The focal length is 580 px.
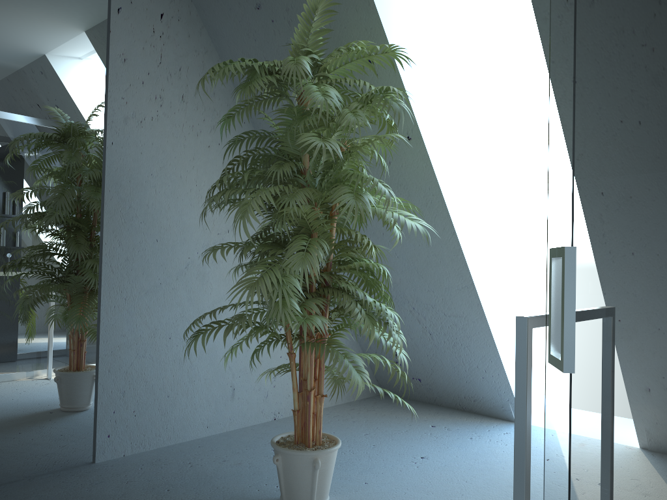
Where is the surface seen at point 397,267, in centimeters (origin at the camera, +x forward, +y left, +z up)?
(346, -38, -10)

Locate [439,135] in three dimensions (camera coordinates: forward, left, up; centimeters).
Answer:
(293, -54, 58)

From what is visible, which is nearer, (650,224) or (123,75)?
(650,224)

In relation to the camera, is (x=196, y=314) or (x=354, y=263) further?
(x=196, y=314)

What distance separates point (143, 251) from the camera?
2.94 metres

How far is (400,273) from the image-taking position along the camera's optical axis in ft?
11.4

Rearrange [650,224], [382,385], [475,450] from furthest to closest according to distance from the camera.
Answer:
[382,385] > [475,450] > [650,224]

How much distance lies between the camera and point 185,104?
10.2 ft

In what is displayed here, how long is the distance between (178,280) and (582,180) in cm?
264

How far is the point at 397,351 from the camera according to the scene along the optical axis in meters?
2.26

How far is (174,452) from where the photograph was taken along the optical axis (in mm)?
2944

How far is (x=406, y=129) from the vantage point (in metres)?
2.84

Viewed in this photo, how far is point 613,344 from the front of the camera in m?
0.71

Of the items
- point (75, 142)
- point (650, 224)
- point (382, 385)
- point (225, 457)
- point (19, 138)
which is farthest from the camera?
point (382, 385)

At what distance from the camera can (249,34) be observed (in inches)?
121

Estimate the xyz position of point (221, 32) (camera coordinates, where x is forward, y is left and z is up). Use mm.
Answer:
(3165, 616, 1194)

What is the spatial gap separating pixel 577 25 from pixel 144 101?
2.60 m

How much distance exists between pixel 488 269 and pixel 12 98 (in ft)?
8.30

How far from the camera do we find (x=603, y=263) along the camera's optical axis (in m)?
0.72

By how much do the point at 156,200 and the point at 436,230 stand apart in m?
1.48

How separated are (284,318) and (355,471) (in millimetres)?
1076

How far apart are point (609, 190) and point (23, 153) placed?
2514 mm
